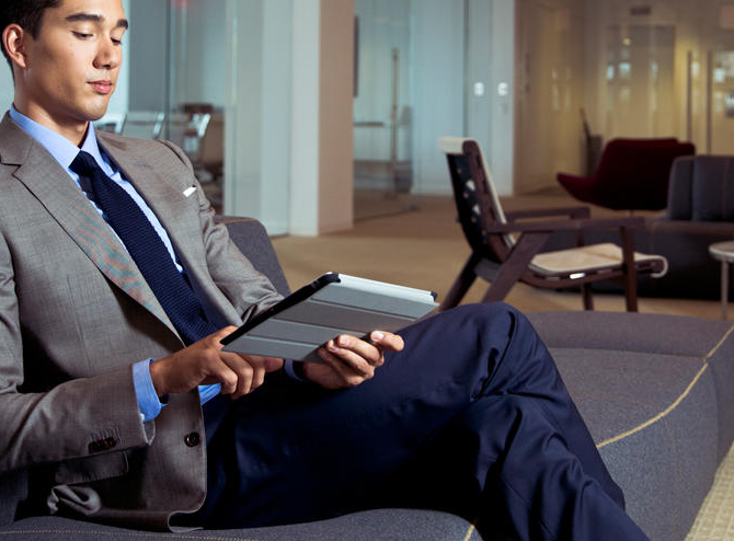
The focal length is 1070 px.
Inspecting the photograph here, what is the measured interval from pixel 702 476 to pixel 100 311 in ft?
5.18

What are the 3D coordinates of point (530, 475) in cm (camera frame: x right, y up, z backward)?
(23, -28, -150)

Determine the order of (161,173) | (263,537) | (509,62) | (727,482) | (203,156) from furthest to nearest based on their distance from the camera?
(509,62)
(203,156)
(727,482)
(161,173)
(263,537)

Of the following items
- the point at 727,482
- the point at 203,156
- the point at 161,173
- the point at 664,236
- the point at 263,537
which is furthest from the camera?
the point at 203,156

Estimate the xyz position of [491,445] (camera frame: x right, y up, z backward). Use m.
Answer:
(0.18, -0.25, -1.54)

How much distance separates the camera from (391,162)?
10.9m

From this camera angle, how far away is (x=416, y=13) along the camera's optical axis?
450 inches

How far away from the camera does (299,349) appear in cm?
142

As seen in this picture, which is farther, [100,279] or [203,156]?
[203,156]

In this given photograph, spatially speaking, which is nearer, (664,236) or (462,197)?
(462,197)

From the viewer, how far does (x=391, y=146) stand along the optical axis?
427 inches

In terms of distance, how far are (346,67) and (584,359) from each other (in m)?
6.88

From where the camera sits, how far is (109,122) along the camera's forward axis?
262 inches

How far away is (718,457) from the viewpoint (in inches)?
110

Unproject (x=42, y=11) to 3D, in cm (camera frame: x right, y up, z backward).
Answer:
(-50, 40, -162)

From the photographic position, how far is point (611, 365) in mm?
2675

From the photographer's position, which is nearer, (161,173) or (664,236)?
(161,173)

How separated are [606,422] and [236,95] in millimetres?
6348

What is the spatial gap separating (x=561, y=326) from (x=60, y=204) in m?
1.95

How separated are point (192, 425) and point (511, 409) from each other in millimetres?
461

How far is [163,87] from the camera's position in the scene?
7114mm

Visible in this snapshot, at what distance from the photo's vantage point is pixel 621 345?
3.01 meters

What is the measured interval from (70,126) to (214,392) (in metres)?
0.48
